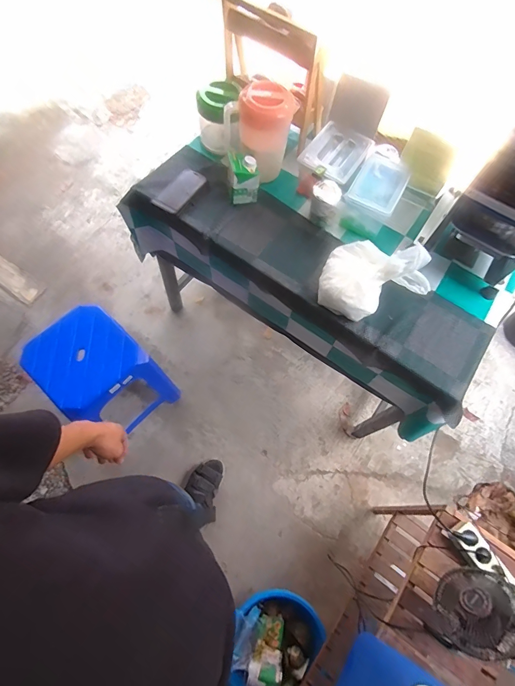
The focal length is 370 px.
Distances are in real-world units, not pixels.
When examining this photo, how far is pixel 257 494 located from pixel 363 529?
40.6 cm

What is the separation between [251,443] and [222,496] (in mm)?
214

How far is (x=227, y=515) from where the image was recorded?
1309 millimetres

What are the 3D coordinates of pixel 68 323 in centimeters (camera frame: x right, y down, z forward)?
(-54.9, -5.6, 107.0)

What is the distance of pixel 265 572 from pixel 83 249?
151.3cm

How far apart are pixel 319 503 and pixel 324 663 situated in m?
0.456

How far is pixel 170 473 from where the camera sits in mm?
1357

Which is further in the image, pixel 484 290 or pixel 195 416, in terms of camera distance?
pixel 195 416

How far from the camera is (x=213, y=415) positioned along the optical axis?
4.696ft

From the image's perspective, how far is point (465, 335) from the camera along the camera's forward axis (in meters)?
0.902

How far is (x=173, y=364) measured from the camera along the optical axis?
153.1cm

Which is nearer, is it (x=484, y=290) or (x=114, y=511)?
(x=114, y=511)

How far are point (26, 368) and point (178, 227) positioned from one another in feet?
1.906

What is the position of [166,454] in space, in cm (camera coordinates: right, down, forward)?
(-33.9, 41.7, 137.4)

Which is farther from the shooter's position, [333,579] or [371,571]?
[333,579]

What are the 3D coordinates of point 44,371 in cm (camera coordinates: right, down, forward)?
(-59.7, 8.1, 103.2)

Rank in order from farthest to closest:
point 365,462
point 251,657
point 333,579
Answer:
point 365,462 → point 333,579 → point 251,657

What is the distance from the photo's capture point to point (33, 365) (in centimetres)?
103.1

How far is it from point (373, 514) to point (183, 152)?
1371mm

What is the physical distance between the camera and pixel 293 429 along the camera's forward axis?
1438 mm

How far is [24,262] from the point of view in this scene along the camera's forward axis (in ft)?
5.263

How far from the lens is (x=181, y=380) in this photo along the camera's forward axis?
1.484 meters

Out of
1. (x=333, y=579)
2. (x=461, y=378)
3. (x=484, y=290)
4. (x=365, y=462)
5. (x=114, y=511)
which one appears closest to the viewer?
(x=114, y=511)
